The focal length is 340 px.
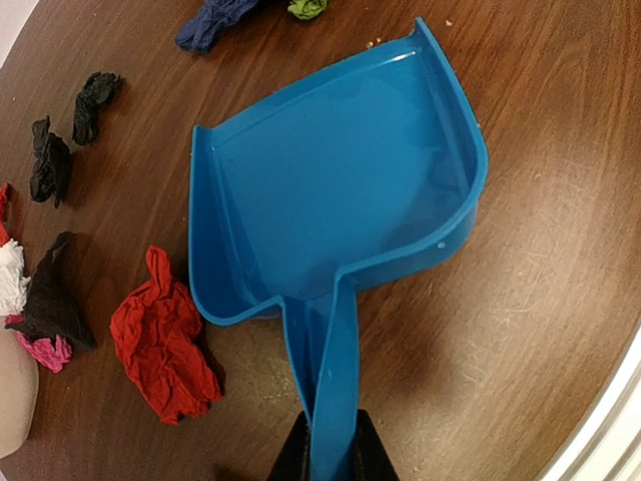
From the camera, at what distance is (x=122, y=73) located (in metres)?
0.192

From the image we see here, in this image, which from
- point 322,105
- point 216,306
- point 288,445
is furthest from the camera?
point 322,105

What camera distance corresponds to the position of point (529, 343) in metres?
0.128

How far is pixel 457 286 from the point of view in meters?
0.137

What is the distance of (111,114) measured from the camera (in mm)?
191

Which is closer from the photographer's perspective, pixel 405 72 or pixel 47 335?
pixel 405 72

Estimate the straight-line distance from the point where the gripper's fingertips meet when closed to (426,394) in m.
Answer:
0.063

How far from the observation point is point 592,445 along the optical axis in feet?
0.378

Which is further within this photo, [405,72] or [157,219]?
[157,219]

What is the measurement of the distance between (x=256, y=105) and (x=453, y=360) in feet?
0.495

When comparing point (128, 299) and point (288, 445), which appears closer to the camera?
point (288, 445)

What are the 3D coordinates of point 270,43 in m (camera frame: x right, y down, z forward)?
(-0.033, -0.116, 0.163)

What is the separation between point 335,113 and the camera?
5.61 inches

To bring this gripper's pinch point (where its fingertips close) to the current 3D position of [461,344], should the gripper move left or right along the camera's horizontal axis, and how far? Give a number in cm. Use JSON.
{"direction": "right", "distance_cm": 5.7}

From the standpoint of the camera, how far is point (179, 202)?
0.172 m

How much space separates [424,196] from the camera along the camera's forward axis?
12.3 centimetres

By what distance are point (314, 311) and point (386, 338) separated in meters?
0.054

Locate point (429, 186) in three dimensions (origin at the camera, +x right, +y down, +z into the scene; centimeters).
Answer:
(3.8, -2.4, 12.3)

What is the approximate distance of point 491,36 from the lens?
0.135m

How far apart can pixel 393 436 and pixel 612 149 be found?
0.577 ft

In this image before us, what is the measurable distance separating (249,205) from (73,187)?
6.41 inches

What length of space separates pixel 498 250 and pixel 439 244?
2.41 inches

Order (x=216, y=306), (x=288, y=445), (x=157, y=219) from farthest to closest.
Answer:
1. (x=157, y=219)
2. (x=216, y=306)
3. (x=288, y=445)

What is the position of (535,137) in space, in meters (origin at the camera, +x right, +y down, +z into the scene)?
(0.095, -0.052, 0.130)

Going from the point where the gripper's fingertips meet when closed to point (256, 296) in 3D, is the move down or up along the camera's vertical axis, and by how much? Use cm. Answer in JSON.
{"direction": "up", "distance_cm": 3.3}

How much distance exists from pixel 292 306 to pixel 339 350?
22 mm

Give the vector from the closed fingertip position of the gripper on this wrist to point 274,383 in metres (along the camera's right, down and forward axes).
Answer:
(-0.028, 0.012, 0.062)
